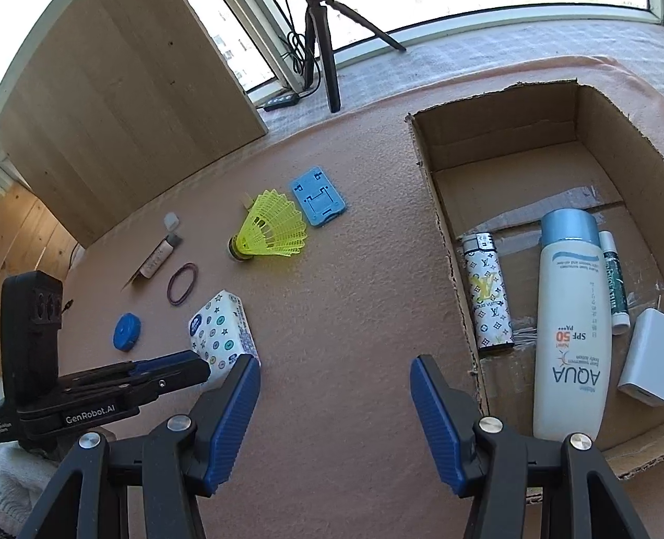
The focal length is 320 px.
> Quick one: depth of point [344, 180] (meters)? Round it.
about 0.31 meters
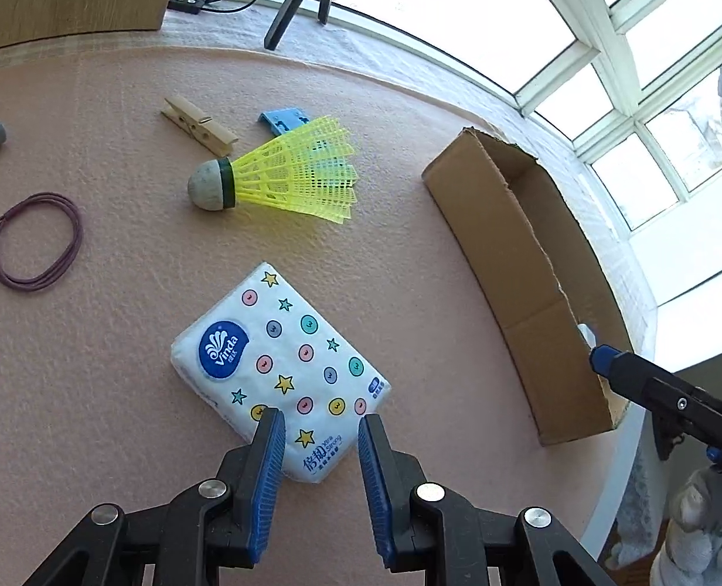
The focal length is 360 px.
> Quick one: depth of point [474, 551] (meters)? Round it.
about 0.05 meters
